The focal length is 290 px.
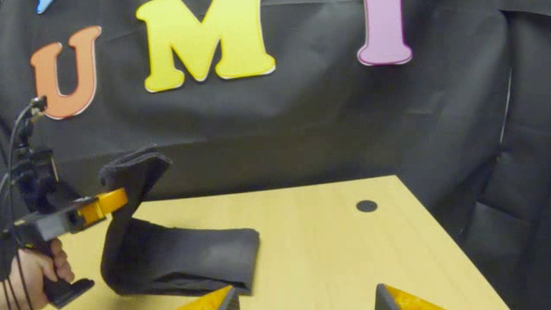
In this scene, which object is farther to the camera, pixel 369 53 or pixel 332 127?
pixel 332 127

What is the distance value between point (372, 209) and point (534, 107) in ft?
2.14

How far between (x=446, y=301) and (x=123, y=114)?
0.89m

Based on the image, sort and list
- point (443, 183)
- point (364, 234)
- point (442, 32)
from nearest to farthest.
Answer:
1. point (364, 234)
2. point (442, 32)
3. point (443, 183)

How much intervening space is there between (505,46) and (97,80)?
122.7 cm

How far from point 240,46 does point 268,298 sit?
0.63 m

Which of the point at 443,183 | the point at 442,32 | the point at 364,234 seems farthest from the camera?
the point at 443,183

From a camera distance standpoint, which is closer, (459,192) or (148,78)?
(148,78)

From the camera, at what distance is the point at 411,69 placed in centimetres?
66.9

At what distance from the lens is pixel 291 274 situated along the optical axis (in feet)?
1.50

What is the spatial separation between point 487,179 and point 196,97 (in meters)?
0.99

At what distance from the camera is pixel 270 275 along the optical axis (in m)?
0.47

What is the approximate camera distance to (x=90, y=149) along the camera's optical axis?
72.5 cm

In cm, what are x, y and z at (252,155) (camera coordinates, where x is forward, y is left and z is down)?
(76.3, 6.2, -0.1)

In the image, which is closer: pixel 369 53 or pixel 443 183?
pixel 369 53

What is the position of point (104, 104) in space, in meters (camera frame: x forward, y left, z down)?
(0.688, 0.501, -0.176)

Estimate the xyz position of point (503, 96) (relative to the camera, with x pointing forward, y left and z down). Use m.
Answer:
(0.649, -0.715, -0.237)

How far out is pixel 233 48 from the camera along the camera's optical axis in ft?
2.12

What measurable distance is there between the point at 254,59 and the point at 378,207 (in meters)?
0.52

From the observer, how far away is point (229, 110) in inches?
27.61

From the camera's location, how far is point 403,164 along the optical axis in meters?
0.80

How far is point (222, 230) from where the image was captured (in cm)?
58.9

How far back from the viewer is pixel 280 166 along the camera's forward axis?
30.91 inches
